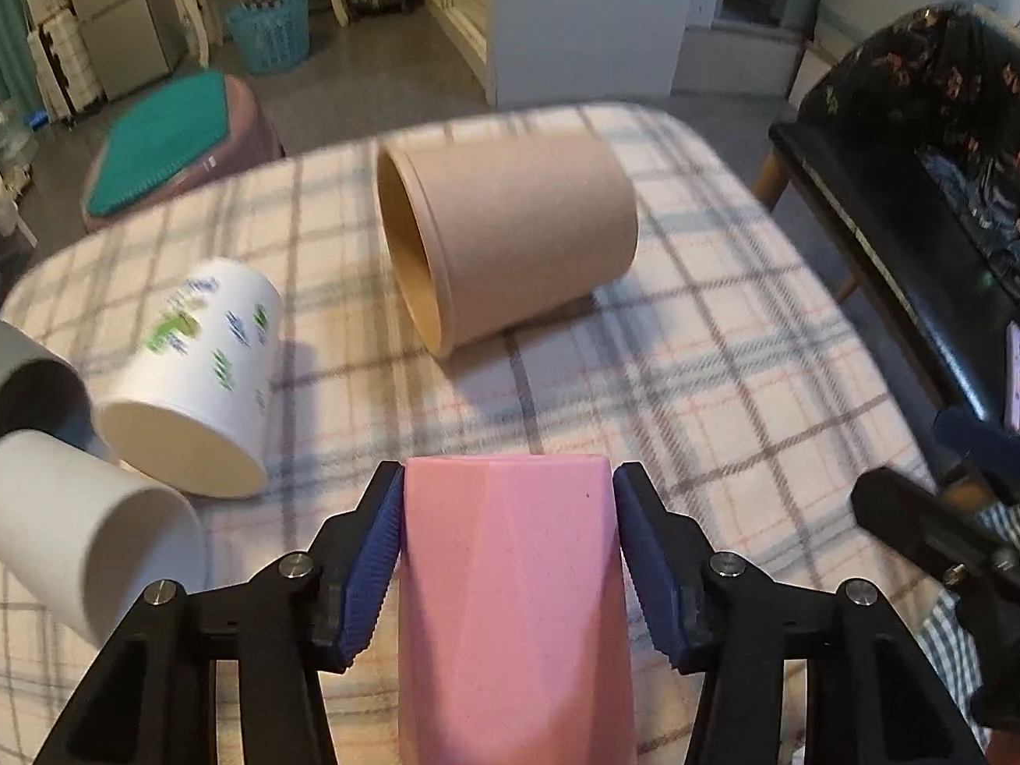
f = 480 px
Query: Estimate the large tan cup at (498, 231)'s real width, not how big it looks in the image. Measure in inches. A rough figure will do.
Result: About 3 inches
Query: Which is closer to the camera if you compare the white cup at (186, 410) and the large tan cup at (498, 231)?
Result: The white cup
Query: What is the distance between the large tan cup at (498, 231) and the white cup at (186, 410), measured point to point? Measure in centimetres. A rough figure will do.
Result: About 12 centimetres
